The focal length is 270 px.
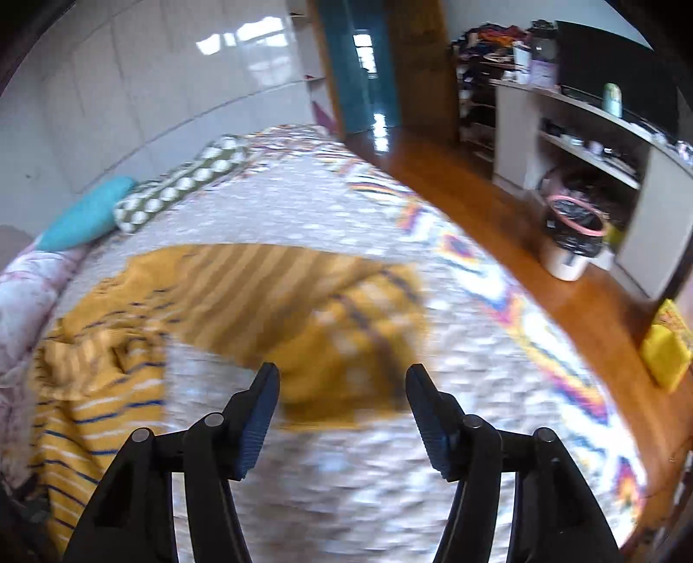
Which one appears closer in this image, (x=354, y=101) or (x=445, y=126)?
(x=445, y=126)

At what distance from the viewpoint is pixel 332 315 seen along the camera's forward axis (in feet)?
0.64

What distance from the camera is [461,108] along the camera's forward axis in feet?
4.97

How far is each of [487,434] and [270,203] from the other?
0.42m

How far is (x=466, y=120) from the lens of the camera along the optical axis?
155.0cm

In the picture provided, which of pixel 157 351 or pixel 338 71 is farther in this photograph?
pixel 338 71

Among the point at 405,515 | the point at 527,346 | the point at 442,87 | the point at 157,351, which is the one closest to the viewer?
the point at 405,515

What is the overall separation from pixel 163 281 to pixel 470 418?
371 millimetres

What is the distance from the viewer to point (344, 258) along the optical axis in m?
0.25

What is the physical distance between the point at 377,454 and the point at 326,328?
9.3cm

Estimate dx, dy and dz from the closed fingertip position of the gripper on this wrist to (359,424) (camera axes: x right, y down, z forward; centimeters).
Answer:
(1.0, 4.2, 2.3)

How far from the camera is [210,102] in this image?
1345mm

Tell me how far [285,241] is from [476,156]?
6.820 feet

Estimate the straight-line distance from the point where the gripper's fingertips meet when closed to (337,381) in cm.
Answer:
3.7

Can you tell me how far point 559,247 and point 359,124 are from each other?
8.771 feet

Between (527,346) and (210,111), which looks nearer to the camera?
(527,346)

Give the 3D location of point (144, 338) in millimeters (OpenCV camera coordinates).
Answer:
(-208, 43, 223)

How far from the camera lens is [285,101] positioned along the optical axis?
1.56 m

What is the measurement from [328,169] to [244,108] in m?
1.68

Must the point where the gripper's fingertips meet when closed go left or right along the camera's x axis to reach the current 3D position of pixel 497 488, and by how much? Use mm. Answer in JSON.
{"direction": "right", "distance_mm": 36}

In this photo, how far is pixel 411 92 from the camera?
80.54 inches

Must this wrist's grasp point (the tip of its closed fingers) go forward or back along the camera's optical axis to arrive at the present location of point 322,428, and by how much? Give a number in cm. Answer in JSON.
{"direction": "forward", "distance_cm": 2.6}

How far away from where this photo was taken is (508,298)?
0.647 ft

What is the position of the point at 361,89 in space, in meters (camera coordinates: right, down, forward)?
(0.213, -2.302, 2.270)

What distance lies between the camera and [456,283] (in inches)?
8.47

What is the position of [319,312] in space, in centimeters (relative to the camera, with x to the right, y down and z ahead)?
(-1.7, 1.1, 20.3)

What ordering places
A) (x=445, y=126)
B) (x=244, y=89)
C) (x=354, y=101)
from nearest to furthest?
1. (x=244, y=89)
2. (x=445, y=126)
3. (x=354, y=101)
